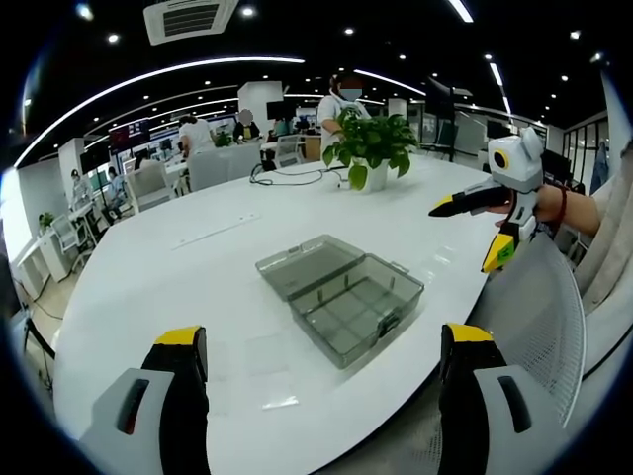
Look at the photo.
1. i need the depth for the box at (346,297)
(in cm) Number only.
31.8
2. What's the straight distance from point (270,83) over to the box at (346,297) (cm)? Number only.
612.0
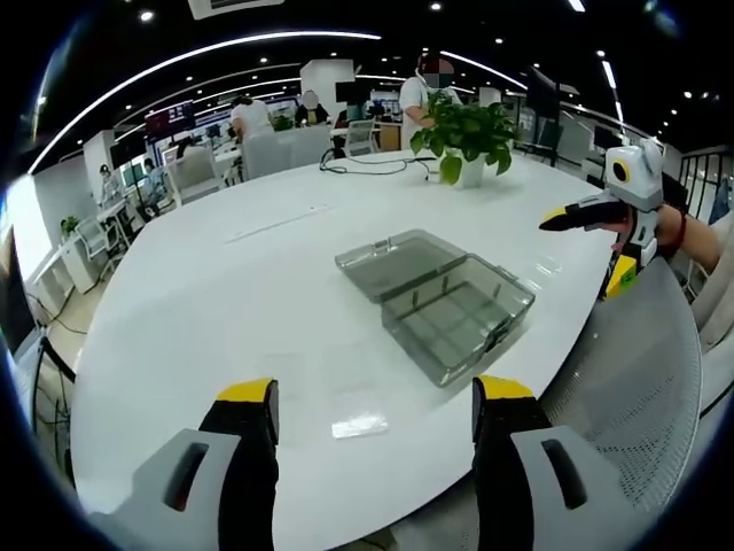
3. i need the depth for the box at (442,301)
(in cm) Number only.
31.3
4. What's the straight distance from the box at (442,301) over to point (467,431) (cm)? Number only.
17.5
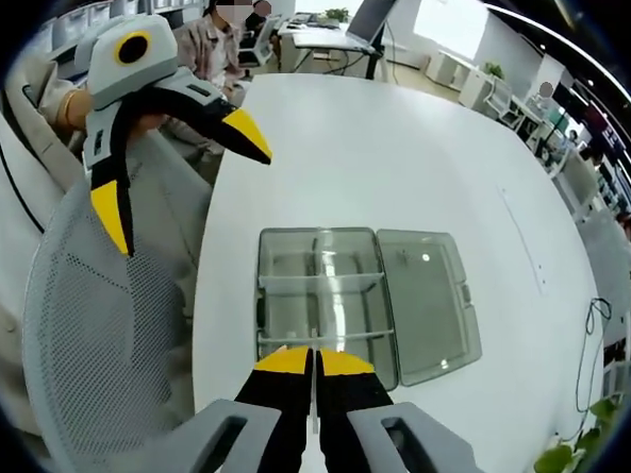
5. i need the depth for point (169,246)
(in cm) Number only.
23.0
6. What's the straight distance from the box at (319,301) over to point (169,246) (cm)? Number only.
18.8
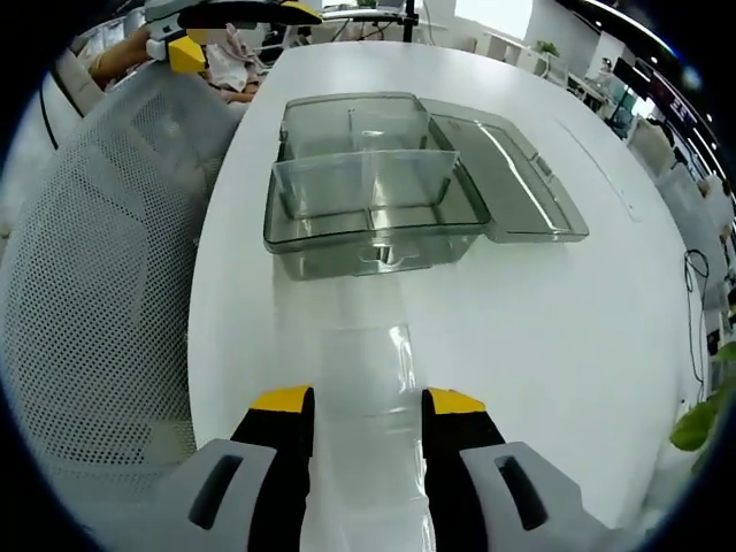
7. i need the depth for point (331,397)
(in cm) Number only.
12.0
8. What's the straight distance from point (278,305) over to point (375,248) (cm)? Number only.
6.8
